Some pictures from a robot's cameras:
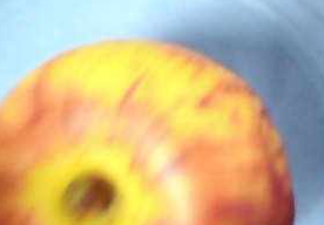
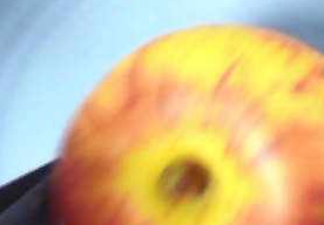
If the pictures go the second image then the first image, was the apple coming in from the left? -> No
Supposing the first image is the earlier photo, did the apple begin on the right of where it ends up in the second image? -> No
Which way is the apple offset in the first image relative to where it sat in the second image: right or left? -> Left
